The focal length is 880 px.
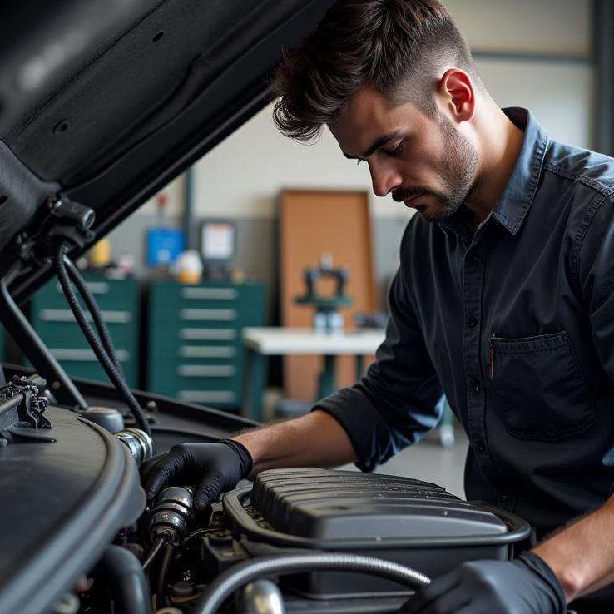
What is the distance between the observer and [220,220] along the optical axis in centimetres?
613

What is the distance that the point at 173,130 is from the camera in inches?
57.1

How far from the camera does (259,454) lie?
1.37m

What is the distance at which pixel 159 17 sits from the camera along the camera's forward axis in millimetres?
1104

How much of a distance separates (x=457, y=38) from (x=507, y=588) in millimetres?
840

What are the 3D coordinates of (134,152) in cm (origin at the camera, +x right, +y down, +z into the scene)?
(-28, -25, 146)

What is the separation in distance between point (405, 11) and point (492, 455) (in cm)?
64

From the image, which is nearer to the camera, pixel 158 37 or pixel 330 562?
pixel 330 562

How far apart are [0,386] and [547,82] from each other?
5899mm

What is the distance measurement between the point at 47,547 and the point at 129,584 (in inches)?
7.2

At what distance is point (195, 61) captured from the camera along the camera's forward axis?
1340 millimetres

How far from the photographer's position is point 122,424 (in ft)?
4.47

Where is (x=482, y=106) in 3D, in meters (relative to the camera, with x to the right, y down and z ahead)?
(0.26, -0.30, 1.30)

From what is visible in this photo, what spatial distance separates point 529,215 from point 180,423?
76 cm

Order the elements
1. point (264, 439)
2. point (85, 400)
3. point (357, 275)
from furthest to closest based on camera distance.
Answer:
1. point (357, 275)
2. point (85, 400)
3. point (264, 439)

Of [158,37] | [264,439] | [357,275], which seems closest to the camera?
[158,37]

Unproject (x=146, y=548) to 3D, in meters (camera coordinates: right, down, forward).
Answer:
(-0.17, 0.26, 0.94)

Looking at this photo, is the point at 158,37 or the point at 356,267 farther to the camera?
the point at 356,267

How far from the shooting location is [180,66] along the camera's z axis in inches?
52.8

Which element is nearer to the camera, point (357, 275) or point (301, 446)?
point (301, 446)

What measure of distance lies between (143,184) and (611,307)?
0.81 metres

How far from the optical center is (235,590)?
2.35ft

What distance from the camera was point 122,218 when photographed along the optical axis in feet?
5.06
